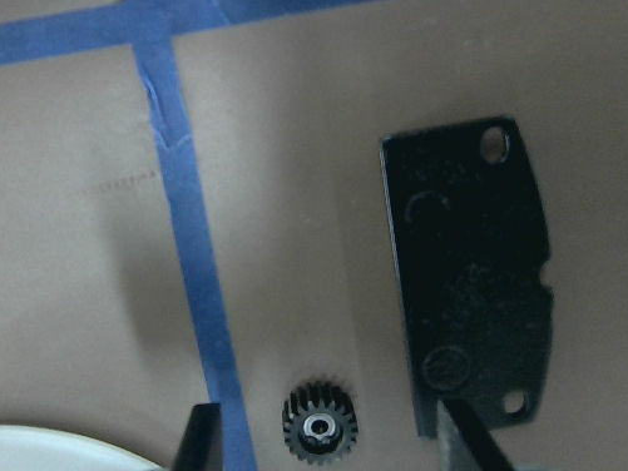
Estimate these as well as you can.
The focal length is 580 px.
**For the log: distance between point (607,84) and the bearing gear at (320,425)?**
12 cm

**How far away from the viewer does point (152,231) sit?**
It's 16 cm away.

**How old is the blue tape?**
I can't tell the tape's age from the photo.

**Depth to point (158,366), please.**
Its depth is about 17 cm.

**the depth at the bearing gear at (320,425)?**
I'd estimate 17 cm.

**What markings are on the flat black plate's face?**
It has faint circular marks on its face.

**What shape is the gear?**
The gear is round with teeth around its edge.

